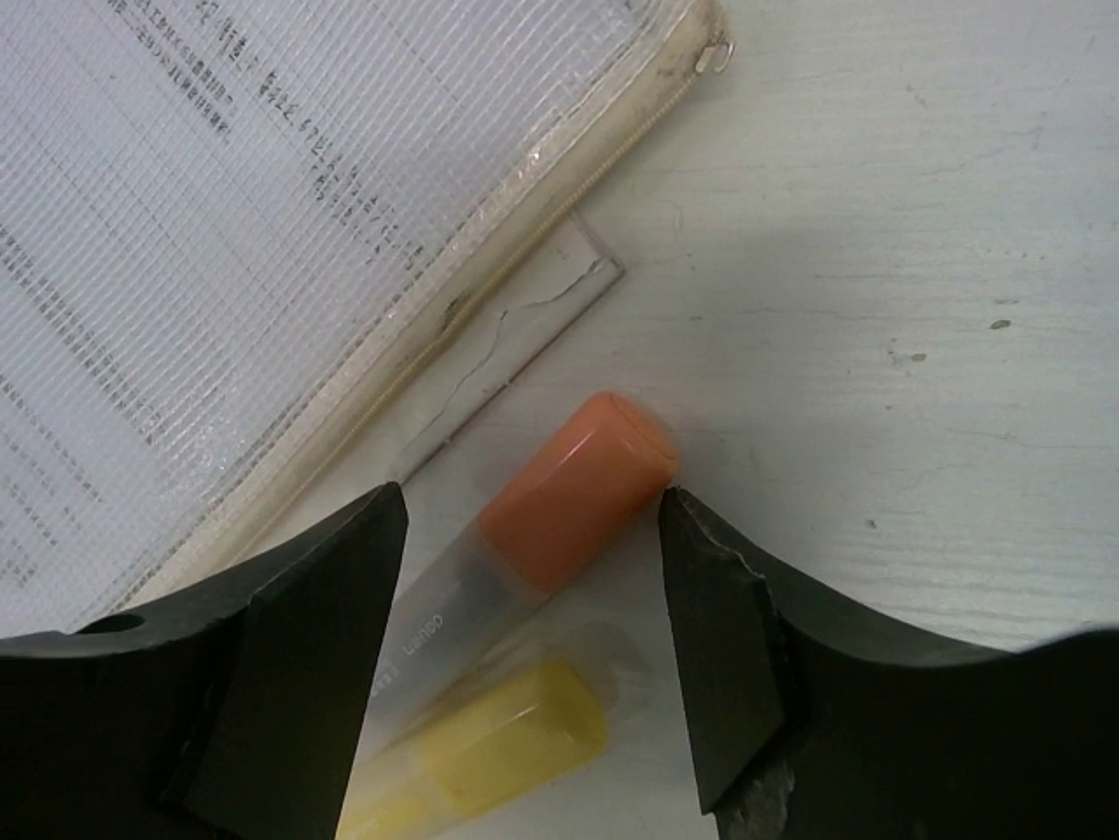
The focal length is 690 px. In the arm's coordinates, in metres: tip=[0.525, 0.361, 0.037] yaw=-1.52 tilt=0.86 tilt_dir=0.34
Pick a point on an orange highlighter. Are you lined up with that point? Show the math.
Orange highlighter: pixel (567, 490)
Spot straight below the gripper: (530, 506)
Error right in the picture ~ 0.011 m
Error up in the picture ~ 0.005 m
Picture right, in the arm's axes = (cos(yaw), sin(yaw)) = (cos(-1.52), sin(-1.52)) = (0.051, -0.999)
Picture up, in the arm's axes = (-sin(yaw), cos(yaw)) = (0.999, 0.051)
Move = error right * picture right + error up * picture up = 0.011 * (0.051, -0.999) + 0.005 * (0.999, 0.051) = (0.006, -0.011) m
New position = tip + move = (0.525, 0.361) + (0.006, -0.011) = (0.531, 0.350) m
Length of the move = sqrt(0.006**2 + (-0.011)**2) = 0.013 m
Lined up (within 0.02 m)? 0.013 < 0.02, so yes
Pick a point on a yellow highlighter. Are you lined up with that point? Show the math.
Yellow highlighter: pixel (490, 742)
Spot straight below the gripper: (530, 506)
Error right in the picture ~ -0.007 m
Error up in the picture ~ -0.051 m
Picture right, in the arm's axes = (cos(yaw), sin(yaw)) = (cos(-1.52), sin(-1.52)) = (0.051, -0.999)
Picture up, in the arm's axes = (-sin(yaw), cos(yaw)) = (0.999, 0.051)
Move = error right * picture right + error up * picture up = -0.007 * (0.051, -0.999) + (-0.051) * (0.999, 0.051) = (-0.051, 0.004) m
New position = tip + move = (0.525, 0.361) + (-0.051, 0.004) = (0.474, 0.365) m
Length of the move = sqrt((-0.051)**2 + 0.004**2) = 0.051 m
Lined up (within 0.02 m)? 0.051 >= 0.02, so no
